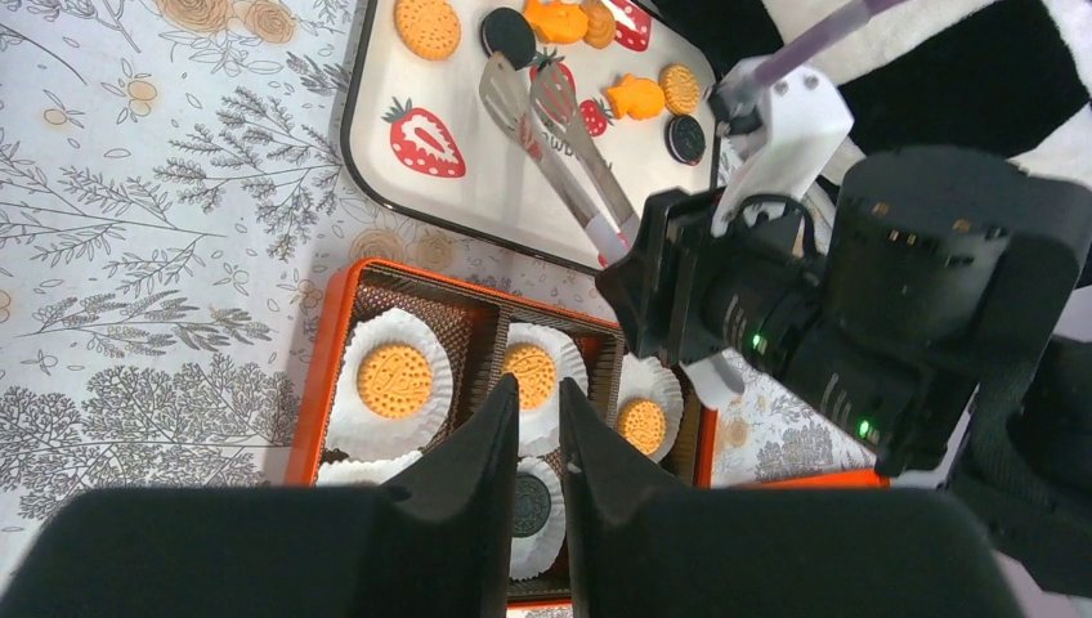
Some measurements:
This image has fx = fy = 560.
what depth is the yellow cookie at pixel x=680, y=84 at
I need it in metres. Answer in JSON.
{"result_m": 0.54}
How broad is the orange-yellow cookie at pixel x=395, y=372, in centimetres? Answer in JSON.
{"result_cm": 5}
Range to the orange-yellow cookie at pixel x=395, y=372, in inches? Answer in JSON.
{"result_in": 14}
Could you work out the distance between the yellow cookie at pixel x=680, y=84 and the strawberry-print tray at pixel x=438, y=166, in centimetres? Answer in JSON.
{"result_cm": 28}
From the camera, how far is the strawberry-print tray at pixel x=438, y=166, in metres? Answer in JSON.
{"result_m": 0.40}
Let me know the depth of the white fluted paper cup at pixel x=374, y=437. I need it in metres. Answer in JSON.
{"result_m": 0.36}
